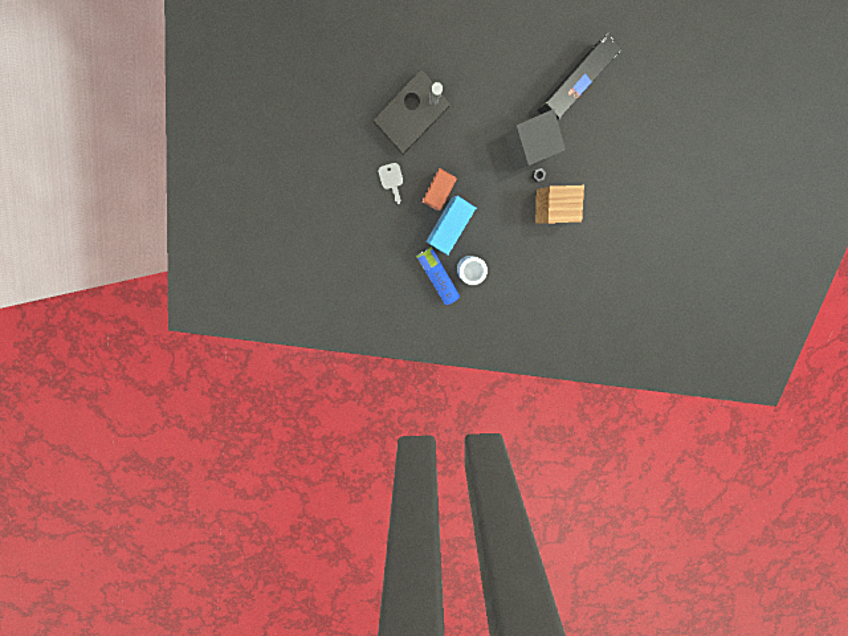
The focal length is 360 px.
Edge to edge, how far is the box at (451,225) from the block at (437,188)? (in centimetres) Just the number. 0.6
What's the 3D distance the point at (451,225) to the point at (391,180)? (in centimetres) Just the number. 8.9
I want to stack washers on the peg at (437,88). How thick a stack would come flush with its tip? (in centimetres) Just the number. 3.4
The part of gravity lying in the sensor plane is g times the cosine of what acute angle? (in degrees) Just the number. 74
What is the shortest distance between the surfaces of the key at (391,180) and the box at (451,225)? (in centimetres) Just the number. 4.9
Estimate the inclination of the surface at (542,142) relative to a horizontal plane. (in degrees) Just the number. 0
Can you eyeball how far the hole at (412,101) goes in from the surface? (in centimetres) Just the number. 1.5
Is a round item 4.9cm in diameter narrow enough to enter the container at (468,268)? No
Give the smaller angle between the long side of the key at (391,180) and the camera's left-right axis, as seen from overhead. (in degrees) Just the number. 75
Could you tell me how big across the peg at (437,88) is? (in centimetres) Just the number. 1.1
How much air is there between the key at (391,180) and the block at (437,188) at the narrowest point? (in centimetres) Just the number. 2.4
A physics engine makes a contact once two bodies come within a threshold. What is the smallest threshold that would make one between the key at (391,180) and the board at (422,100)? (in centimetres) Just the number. 1.1
